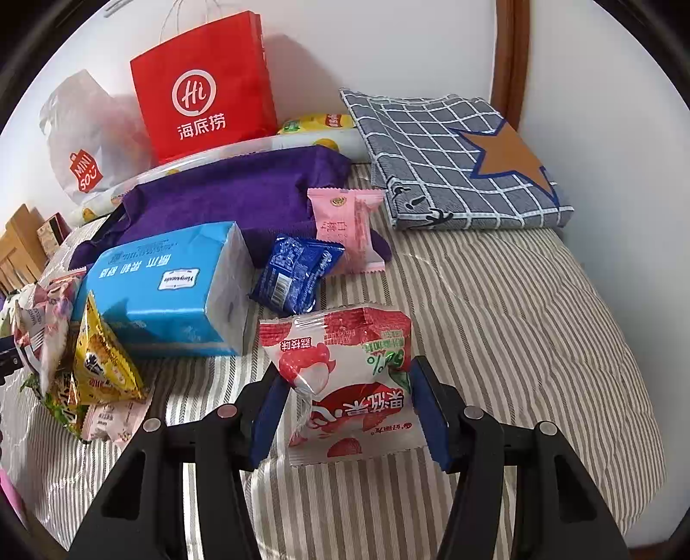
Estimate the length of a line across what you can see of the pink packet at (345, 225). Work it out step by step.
Actual size ≈ 6.5 cm
Opposite edges: (345, 189), (346, 274)
Size in the image = √((346 − 345)² + (274 − 189)²) = 85 px
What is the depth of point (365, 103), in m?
0.31
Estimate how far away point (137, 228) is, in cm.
27.8
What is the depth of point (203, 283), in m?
0.13
